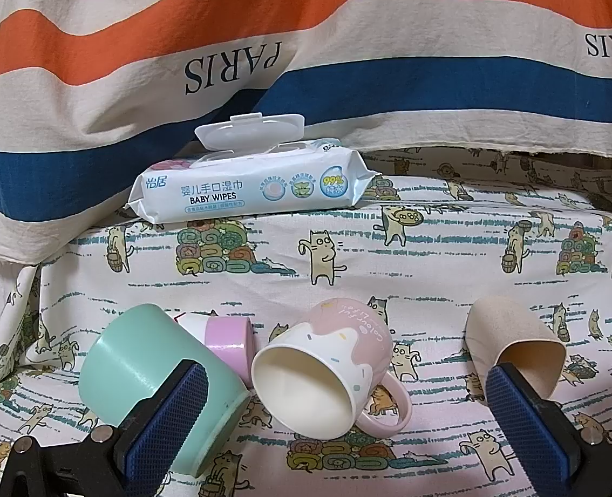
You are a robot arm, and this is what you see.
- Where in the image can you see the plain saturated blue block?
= not in the image
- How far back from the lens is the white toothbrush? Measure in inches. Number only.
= not in the image
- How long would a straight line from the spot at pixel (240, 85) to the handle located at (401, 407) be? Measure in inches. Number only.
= 13.8
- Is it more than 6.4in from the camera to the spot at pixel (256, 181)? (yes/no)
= yes
